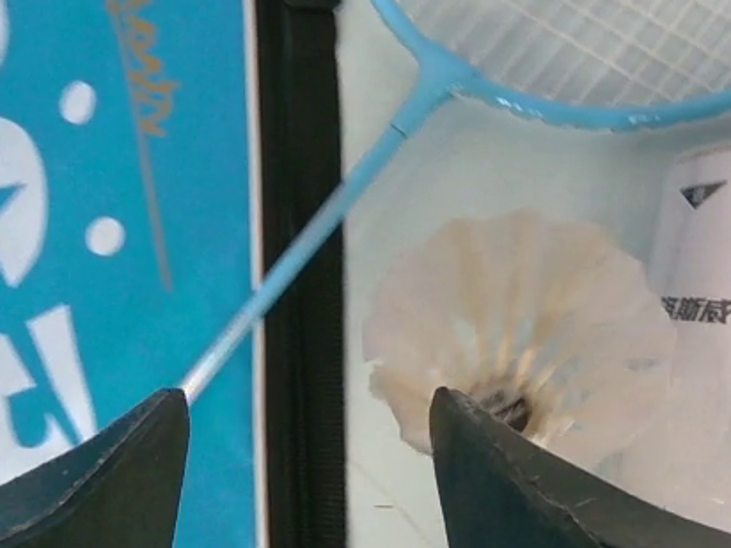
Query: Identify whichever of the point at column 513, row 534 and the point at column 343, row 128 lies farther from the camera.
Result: The point at column 343, row 128
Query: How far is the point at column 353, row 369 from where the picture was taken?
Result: 24.6 centimeters
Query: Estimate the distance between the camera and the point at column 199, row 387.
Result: 24.5 centimeters
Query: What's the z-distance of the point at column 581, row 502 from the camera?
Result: 8.6 centimeters
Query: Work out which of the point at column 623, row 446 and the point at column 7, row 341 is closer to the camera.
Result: The point at column 623, row 446
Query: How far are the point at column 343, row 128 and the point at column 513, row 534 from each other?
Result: 19.6 centimeters
